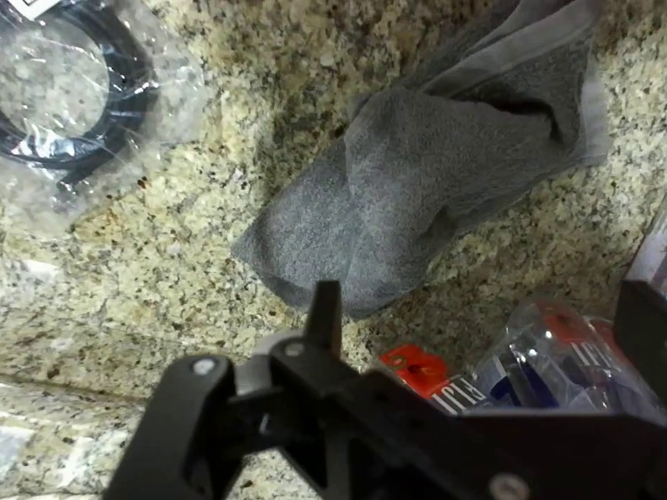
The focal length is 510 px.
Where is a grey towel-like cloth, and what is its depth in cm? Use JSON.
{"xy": [486, 122], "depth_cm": 32.1}
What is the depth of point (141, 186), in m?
0.394
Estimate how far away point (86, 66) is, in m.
0.348
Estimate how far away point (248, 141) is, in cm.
38.9
